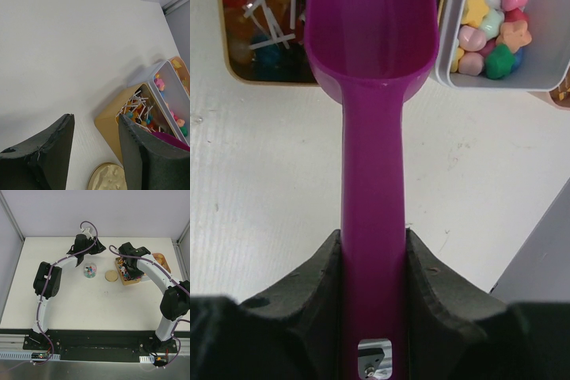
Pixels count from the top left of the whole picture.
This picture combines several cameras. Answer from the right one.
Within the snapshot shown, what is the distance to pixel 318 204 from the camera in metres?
0.290

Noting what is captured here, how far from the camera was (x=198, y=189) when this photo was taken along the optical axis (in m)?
0.243

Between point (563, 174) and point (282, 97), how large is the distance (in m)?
0.333

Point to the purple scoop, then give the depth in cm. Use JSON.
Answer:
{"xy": [372, 95], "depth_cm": 13.1}

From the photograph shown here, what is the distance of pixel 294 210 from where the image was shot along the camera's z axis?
28.4 centimetres

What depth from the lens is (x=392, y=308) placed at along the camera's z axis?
0.355 ft

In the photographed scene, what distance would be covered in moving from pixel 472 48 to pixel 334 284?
0.209m

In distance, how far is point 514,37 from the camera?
0.241 metres

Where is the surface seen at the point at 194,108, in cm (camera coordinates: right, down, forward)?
(-11.7, -5.2, 21.4)

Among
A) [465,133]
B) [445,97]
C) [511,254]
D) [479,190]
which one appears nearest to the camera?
[445,97]

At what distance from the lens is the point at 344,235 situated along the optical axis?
0.117 m

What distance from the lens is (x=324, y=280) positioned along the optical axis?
87 mm

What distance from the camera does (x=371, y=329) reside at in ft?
0.348

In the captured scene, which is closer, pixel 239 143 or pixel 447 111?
pixel 239 143

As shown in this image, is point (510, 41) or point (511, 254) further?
point (511, 254)

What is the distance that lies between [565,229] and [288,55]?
452mm

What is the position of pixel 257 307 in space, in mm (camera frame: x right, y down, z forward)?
(-24, 23, 68)

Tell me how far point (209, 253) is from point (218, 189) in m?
0.062
